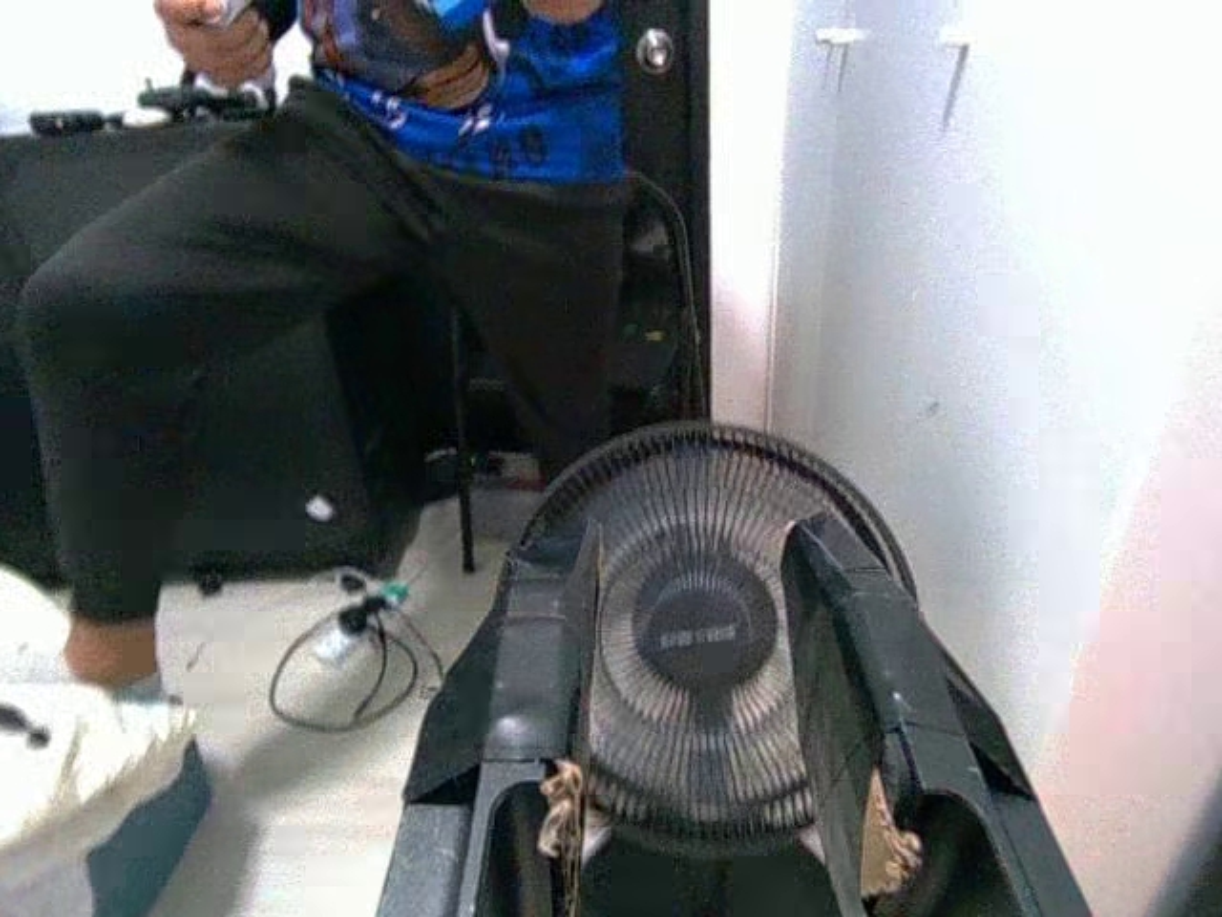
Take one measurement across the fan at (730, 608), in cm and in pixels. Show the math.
True size: about 32.6 cm
Edge pixels: (681, 424), (792, 837)
Size in pixels = sqrt((792 - 681)^2 + (837 - 424)^2) = 428 px
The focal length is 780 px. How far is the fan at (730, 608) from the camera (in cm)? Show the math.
Distance = focal length * true size / size in pixels = 780 * 32.6 / 428 = 59.4 cm
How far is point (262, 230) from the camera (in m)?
0.684
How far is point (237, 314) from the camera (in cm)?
67.4
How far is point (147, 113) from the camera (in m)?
1.118
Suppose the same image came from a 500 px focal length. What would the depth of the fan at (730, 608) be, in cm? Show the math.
Distance = focal length * true size / size in pixels = 500 * 32.6 / 428 = 38.1 cm
